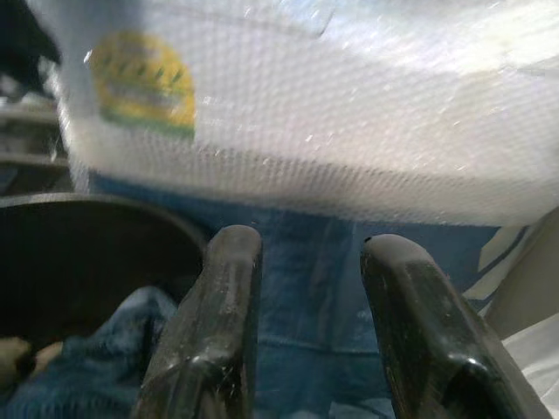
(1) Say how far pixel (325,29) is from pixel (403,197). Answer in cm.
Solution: 17.4 cm
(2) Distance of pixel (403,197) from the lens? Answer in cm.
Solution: 34.1 cm
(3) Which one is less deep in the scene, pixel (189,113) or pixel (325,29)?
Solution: pixel (325,29)
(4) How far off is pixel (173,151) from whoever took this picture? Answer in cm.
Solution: 31.3 cm
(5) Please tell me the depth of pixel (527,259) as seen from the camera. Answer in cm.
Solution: 45.4 cm
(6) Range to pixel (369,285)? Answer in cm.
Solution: 9.1 cm
